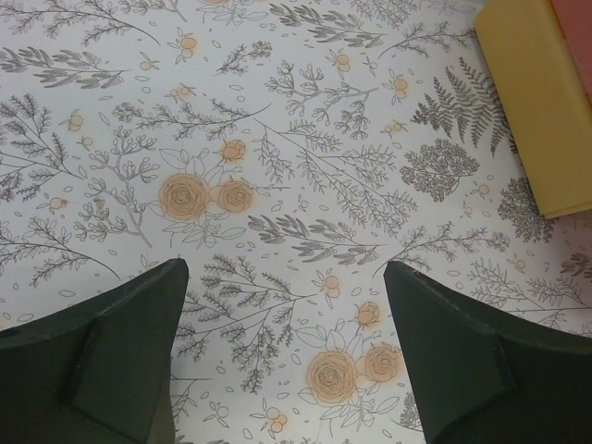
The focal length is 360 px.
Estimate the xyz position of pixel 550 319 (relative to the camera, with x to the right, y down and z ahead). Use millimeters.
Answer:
(225, 81, 307)

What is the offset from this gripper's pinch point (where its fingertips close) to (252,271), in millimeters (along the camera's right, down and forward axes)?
(-27, 18, 137)

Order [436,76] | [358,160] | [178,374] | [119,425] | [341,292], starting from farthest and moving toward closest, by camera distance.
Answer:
[436,76], [358,160], [341,292], [178,374], [119,425]

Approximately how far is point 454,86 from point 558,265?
0.187 metres

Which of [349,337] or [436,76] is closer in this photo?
[349,337]

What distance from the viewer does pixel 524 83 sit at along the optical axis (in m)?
0.303

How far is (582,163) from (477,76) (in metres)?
0.129

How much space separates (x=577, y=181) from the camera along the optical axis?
0.277 meters

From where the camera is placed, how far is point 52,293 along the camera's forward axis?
0.266m

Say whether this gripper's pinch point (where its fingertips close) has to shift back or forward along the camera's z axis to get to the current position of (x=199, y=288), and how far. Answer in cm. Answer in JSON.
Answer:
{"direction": "forward", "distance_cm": 12.9}

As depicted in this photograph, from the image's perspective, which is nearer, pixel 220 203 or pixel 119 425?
pixel 119 425

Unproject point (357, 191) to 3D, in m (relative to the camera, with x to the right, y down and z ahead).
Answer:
(0.058, -0.028, 0.309)

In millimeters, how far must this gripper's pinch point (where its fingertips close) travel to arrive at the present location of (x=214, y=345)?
153

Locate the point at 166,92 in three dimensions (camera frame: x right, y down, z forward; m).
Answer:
(-0.103, -0.113, 0.306)

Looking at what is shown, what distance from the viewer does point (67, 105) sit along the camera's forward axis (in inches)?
11.57

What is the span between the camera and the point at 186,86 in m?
0.309

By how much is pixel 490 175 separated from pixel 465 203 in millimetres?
38

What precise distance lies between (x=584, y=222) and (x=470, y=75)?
6.77 inches

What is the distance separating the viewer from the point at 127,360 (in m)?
0.097

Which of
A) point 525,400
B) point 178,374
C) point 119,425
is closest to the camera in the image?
point 525,400

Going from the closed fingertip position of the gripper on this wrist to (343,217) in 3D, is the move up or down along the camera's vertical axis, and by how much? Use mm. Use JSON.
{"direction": "up", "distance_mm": 24}

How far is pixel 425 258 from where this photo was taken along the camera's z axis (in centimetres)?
30.5

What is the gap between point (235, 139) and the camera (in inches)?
12.01

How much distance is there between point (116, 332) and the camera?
0.298ft

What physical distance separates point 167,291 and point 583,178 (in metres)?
0.308

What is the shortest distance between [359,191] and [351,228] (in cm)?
3.3

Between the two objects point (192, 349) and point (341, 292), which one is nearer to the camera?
point (192, 349)
